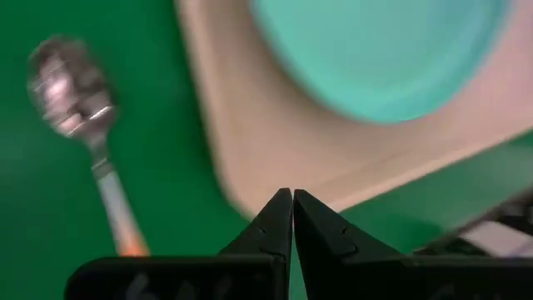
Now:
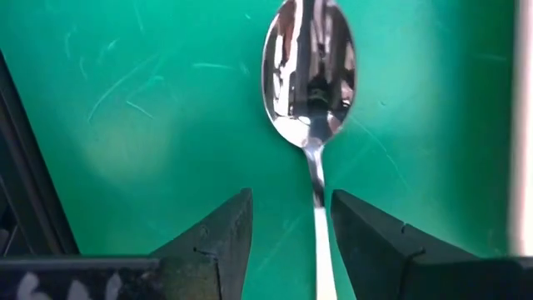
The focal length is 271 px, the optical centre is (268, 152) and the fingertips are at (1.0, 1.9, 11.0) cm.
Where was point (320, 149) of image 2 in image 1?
[102, 135]
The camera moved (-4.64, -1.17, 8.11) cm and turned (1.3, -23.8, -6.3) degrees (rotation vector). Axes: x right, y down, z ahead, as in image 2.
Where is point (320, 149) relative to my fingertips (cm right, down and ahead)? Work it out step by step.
Match in image 1: (102, 135)
Lens distortion: small
With the camera's turn undone = (102, 135) rotated by (-1.3, 23.8, 6.3) degrees = (233, 133)
Shift in x = 233 - 320 = -87 px
Pixels from centre = 233 - 268 = -35 px
Depth = (focal length * move right - pixels from centre * move ahead) / shift = (271 * (-4.64) - (-35) * 8.11) / (-87) = (-1257.44 - (-283.85)) / (-87) = -973.59 / (-87) = 11.2 cm
Right of the camera = (x - centre x) * depth / focal length = (320 - 268) * 11.2 / 271 = 2.1 cm
Down from the camera = (y - centre y) * depth / focal length = (149 - 152) * 11.2 / 271 = -0.1 cm
From the fingertips = (right, down, depth) - fingertips = (2.1, -0.1, 11.2) - (1.0, 1.9, 11.0) = (1.1, -2.0, 0.2) cm
Between the fingers? no
